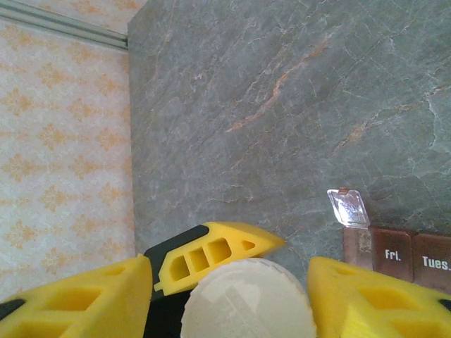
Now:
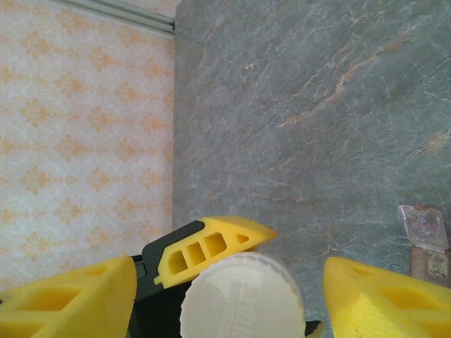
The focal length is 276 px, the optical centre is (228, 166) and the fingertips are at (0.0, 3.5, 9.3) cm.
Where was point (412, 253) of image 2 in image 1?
[344, 233]
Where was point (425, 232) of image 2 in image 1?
[351, 212]
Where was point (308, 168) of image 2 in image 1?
[255, 168]
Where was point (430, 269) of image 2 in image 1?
[361, 247]
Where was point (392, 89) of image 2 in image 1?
[318, 90]
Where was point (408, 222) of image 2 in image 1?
[336, 205]
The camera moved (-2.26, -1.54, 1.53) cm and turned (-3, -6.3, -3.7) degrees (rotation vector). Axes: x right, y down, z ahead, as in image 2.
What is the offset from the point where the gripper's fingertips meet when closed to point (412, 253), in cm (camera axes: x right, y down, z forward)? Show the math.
Match in image 1: (344, 233)
Lens distortion: small
With the camera's turn undone = (344, 233) rotated by (3, 6.3, 3.7) degrees = (375, 230)
Disparity in x = 375 - 412 = -37 px
Pixels from centre = 375 - 228 = 147 px
Depth = (focal length * move right - pixels from centre * move ahead) / disparity = (276 * (-2.26) - 147 * 1.53) / (-37) = (-623.76 - 224.91) / (-37) = -848.67 / (-37) = 22.9 cm
Right of the camera ≈ 15.5 cm
Down from the camera ≈ 7.3 cm
From the fingertips = (right, down, depth) - fingertips = (15.5, 7.3, 22.9) - (0.0, 3.5, 9.3) = (15.5, 3.8, 13.6) cm
If I closed now, would that point be between the fingertips? no
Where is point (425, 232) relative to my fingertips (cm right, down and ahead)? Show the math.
Match in image 1: (351, 212)
Lens distortion: small
With the camera's turn undone = (351, 212) rotated by (3, 6.3, 3.7) degrees = (385, 209)
Disparity in x = 385 - 425 = -40 px
Pixels from centre = 385 - 228 = 157 px
Depth = (focal length * move right - pixels from centre * move ahead) / disparity = (276 * (-2.26) - 157 * 1.53) / (-40) = (-623.76 - 240.21) / (-40) = -863.97 / (-40) = 21.6 cm
Right of the camera ≈ 15.7 cm
Down from the camera ≈ 5.2 cm
From the fingertips = (right, down, depth) - fingertips = (15.7, 5.2, 21.6) - (0.0, 3.5, 9.3) = (15.7, 1.7, 12.3) cm
If I closed now, would that point be between the fingertips? no
